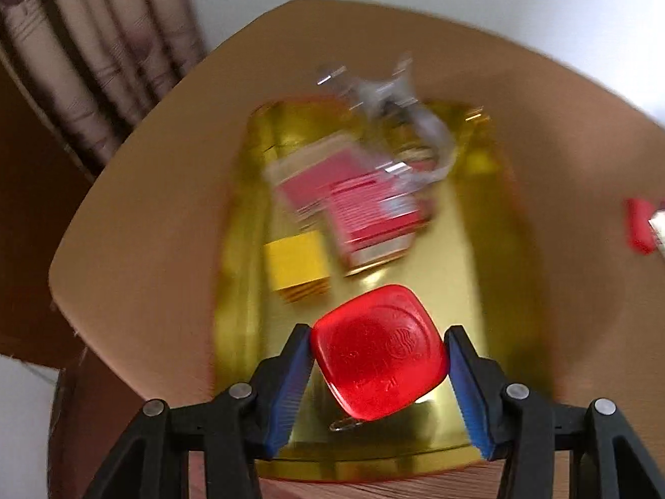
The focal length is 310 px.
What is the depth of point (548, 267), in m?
0.222
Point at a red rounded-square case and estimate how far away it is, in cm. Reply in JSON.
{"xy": [380, 361], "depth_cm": 10.7}
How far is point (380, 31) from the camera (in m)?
0.354
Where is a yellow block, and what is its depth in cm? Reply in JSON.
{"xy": [297, 264], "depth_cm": 16.9}
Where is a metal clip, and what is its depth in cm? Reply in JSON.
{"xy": [345, 425], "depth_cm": 16.7}
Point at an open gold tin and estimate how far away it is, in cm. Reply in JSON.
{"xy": [490, 302], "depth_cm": 19.8}
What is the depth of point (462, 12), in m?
0.381
